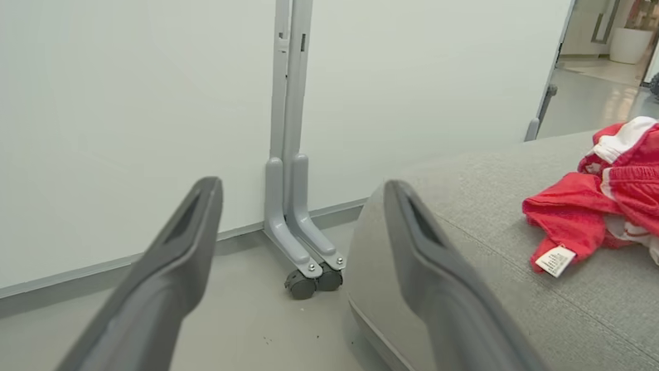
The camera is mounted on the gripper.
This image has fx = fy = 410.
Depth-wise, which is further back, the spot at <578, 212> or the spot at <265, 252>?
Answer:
spot at <265, 252>
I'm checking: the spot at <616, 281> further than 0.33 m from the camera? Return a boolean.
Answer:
True
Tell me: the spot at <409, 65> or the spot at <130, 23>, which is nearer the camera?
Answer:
spot at <130, 23>
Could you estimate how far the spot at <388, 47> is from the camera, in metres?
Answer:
0.932
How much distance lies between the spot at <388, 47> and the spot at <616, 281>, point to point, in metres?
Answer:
0.672
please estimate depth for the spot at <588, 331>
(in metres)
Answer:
0.396
